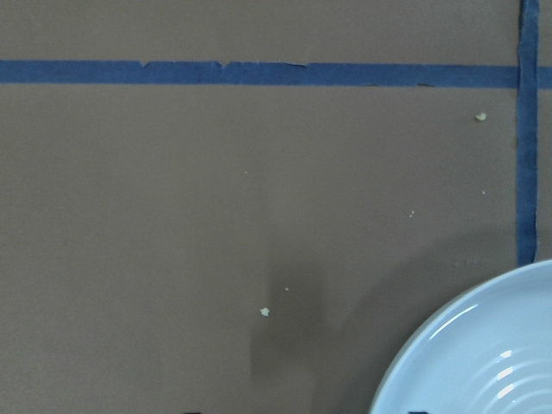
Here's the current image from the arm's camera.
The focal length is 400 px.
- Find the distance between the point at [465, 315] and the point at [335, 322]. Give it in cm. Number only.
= 5.3
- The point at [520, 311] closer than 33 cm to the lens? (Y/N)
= Y
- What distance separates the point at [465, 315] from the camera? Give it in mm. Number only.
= 166
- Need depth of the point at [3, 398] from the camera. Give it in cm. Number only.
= 16.6
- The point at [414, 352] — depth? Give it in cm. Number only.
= 16.4
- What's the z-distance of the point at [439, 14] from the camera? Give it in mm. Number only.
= 173
